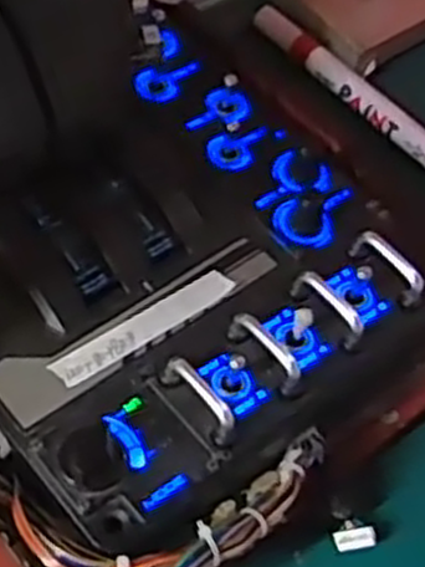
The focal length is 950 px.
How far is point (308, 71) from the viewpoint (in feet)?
1.752

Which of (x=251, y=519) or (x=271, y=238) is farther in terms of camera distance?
(x=271, y=238)

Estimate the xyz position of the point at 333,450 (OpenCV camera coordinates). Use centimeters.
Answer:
(4.9, 6.8, 38.8)

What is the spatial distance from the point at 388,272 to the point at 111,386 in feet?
0.381

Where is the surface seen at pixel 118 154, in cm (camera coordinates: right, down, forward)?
(-3.9, -5.3, 39.3)

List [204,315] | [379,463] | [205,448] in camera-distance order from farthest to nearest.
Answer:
1. [379,463]
2. [204,315]
3. [205,448]

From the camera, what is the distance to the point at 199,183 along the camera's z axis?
0.401 meters

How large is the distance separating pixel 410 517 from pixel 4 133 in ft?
0.744

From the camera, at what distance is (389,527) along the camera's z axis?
0.394 meters

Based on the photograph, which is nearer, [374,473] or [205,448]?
[205,448]

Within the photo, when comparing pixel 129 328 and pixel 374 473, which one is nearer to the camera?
pixel 129 328

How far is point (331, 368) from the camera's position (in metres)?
0.360

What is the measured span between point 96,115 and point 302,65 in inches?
6.98

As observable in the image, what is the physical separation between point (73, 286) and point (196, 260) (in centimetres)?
5.1

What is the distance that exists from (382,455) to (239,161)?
138mm

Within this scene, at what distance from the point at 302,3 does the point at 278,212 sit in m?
0.198

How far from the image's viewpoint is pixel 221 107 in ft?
1.396

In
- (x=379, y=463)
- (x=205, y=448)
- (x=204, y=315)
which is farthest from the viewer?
(x=379, y=463)

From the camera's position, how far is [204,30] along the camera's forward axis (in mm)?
454

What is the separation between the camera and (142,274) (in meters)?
0.370

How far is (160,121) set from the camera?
1.354 ft

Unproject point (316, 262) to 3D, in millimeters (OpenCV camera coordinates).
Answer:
(41, -8, 383)

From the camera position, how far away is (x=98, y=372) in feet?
1.129
